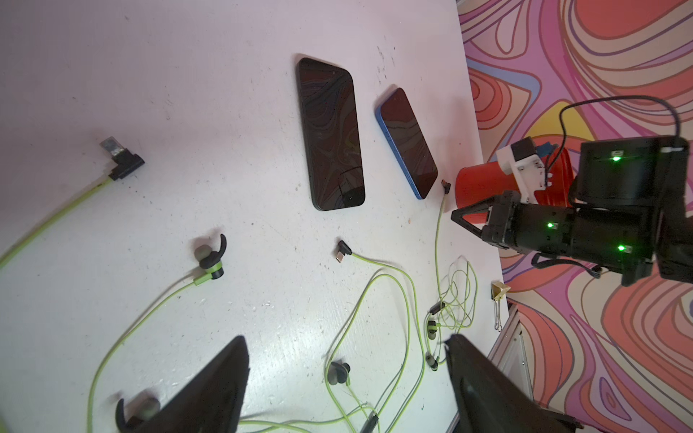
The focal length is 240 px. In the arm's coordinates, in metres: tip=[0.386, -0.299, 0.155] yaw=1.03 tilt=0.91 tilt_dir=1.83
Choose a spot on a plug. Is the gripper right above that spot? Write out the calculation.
Plug: pixel (128, 161)
Going straight down, the gripper lands at: (236, 297)
Gap right in the image ≈ -0.072 m
Gap up in the image ≈ 0.089 m
Image right, in the arm's axes = (cos(yaw), sin(yaw)) = (cos(1.03), sin(1.03)) = (0.515, 0.857)
Image up, in the arm's axes = (-sin(yaw), cos(yaw)) = (-0.857, 0.515)
Move = gap right × image right + gap up × image up = -0.072 × (0.515, 0.857) + 0.089 × (-0.857, 0.515) = (-0.113, -0.016) m
Goal = tip + move = (0.386, -0.299) + (-0.113, -0.016) = (0.273, -0.315) m
Distance to move = √((-0.113)² + (-0.016)²) = 0.114 m
Lined up (within 0.02 m)? 0.114 ≥ 0.02, so no
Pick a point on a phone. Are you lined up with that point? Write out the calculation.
Phone: pixel (326, 83)
Going straight down, the gripper lands at: (236, 297)
Gap right in the image ≈ 0.079 m
Gap up in the image ≈ 0.204 m
Image right, in the arm's axes = (cos(yaw), sin(yaw)) = (cos(1.03), sin(1.03)) = (0.515, 0.857)
Image up, in the arm's axes = (-sin(yaw), cos(yaw)) = (-0.857, 0.515)
Move = gap right × image right + gap up × image up = 0.079 × (0.515, 0.857) + 0.204 × (-0.857, 0.515) = (-0.134, 0.173) m
Goal = tip + move = (0.386, -0.299) + (-0.134, 0.173) = (0.252, -0.126) m
Distance to move = √((-0.134)² + 0.173²) = 0.219 m
Lined up (within 0.02 m)? 0.219 ≥ 0.02, so no
